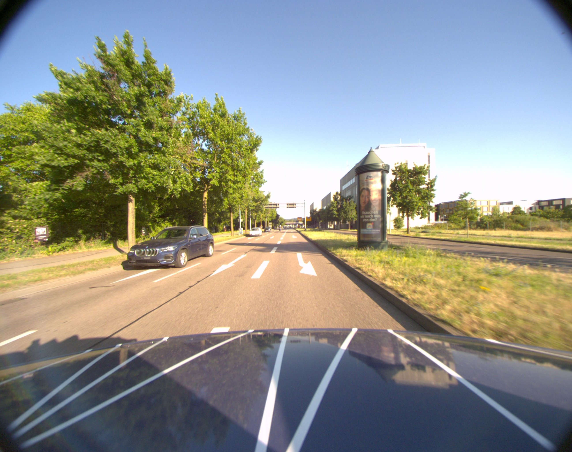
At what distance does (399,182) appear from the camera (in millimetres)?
28691

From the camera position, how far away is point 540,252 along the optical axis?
40.5 ft

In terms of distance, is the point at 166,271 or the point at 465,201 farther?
the point at 465,201

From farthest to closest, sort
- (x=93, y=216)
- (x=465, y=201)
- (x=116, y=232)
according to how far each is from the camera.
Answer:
(x=465, y=201) > (x=116, y=232) > (x=93, y=216)

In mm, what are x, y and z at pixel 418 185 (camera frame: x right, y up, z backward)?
(19495, 6350, -29925)

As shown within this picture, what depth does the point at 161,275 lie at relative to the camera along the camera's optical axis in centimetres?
755

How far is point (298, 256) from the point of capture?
427 inches

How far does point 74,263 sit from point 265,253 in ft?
31.7

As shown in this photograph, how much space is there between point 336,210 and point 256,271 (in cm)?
7538

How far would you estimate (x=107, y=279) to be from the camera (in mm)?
7337

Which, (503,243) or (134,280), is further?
(503,243)

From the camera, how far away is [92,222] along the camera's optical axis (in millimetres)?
13860

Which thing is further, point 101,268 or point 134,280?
point 101,268

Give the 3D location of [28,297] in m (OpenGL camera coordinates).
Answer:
(-7.02, -1.87, -5.46)

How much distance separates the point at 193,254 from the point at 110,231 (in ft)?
36.2

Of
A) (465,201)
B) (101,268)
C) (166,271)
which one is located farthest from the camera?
(465,201)

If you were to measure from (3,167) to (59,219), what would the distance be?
555 centimetres

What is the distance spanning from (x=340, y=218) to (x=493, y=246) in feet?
165

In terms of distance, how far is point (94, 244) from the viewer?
46.0ft

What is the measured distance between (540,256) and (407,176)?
19621mm

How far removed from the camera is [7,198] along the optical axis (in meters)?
11.1

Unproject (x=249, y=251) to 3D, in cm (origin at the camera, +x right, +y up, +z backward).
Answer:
(-259, -159, -1374)

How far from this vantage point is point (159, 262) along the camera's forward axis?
7.51 m
